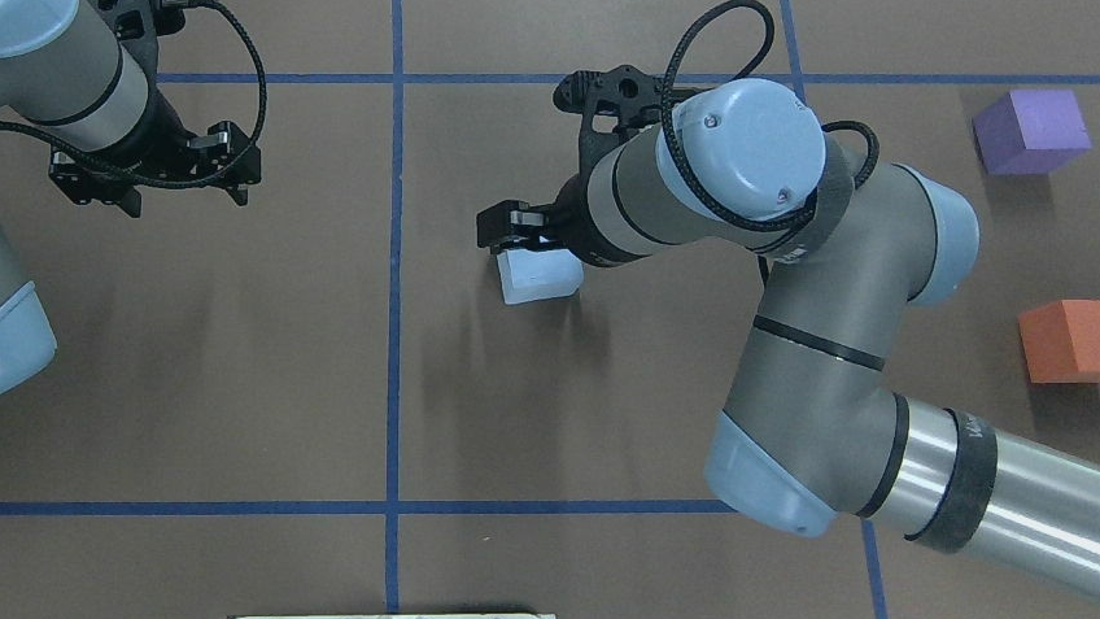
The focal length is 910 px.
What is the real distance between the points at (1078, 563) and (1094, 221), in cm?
50.3
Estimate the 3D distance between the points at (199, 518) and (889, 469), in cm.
52.4
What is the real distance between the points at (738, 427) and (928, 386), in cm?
37.5
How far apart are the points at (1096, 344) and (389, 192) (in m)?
0.610
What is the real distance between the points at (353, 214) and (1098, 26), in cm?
78.6
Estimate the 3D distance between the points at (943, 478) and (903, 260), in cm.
11.9
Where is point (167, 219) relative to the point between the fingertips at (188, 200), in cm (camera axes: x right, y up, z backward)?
-4.2, -1.9, -9.0
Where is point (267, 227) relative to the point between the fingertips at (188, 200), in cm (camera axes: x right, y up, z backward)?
5.1, -2.7, -9.1
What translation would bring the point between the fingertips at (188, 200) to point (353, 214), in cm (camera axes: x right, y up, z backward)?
13.1, -1.5, -9.4
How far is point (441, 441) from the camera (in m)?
0.777
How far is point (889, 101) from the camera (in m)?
0.895
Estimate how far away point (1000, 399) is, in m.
0.794
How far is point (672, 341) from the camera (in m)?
0.810
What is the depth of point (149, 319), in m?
0.814
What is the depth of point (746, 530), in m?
0.756
